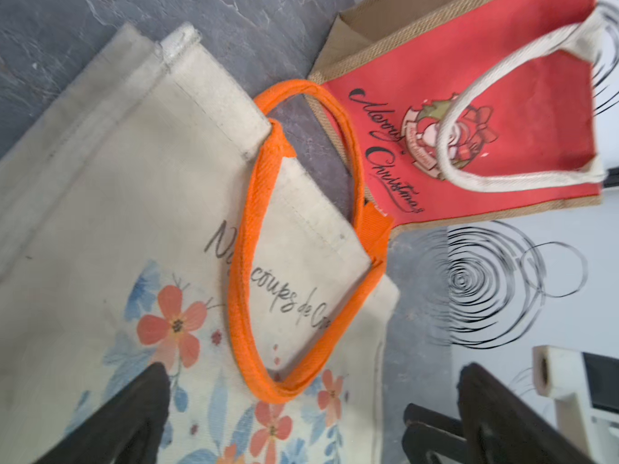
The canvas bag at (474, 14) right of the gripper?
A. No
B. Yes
B
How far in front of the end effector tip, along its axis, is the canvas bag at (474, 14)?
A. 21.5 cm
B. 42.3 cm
A
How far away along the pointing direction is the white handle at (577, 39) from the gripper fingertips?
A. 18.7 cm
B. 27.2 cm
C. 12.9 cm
A
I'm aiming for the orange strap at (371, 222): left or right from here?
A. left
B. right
B
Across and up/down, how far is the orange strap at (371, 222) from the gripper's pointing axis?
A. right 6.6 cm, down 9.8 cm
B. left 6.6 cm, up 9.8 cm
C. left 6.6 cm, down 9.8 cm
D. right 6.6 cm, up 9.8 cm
A
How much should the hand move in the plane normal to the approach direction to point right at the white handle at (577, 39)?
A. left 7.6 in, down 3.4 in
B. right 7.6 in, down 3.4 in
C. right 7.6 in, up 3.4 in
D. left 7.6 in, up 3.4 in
C
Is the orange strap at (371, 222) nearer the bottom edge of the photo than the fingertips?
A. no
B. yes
A
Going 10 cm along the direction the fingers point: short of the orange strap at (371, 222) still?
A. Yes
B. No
A
